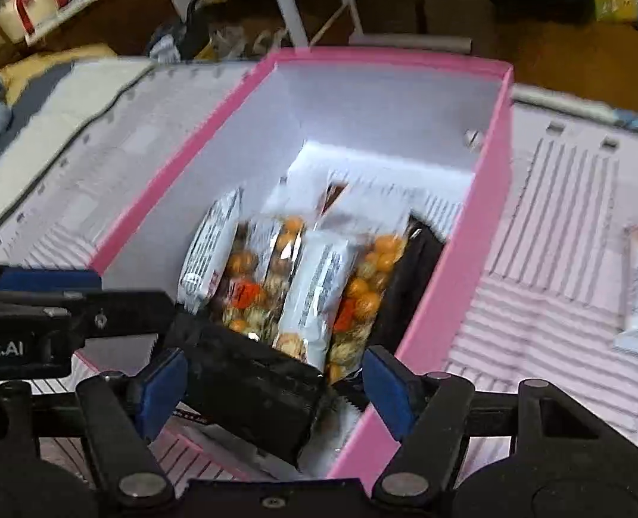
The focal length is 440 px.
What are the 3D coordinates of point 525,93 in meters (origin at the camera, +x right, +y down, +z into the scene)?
(0.223, -0.173, 0.414)

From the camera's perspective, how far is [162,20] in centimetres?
115.7

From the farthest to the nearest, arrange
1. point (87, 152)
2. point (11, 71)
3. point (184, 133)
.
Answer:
point (11, 71), point (87, 152), point (184, 133)

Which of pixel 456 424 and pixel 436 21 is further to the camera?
pixel 436 21

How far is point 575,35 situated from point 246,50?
1.134 m

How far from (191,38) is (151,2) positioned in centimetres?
22.2

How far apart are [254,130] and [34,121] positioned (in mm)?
644

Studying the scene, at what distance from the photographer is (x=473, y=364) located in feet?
0.871

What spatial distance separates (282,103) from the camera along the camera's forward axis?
383 millimetres

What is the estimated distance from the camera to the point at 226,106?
1.091 feet

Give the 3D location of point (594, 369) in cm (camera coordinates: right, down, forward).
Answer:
(17.6, 6.9, 23.6)

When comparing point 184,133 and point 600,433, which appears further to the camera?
point 184,133

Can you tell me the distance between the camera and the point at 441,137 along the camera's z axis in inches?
13.63

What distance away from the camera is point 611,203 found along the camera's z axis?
0.300 metres

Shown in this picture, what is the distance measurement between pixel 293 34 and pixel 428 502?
1.088 metres

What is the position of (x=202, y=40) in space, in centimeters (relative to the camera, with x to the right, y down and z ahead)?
(-31.4, -61.6, 111.5)

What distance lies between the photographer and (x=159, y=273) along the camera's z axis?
0.318 m

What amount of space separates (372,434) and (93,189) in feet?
1.550

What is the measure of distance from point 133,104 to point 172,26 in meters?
0.648

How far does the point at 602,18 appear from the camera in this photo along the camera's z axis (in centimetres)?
114.2

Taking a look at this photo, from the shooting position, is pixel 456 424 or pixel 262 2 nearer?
pixel 456 424

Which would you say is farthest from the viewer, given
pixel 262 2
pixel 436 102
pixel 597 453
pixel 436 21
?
pixel 262 2

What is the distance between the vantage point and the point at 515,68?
43.24 inches
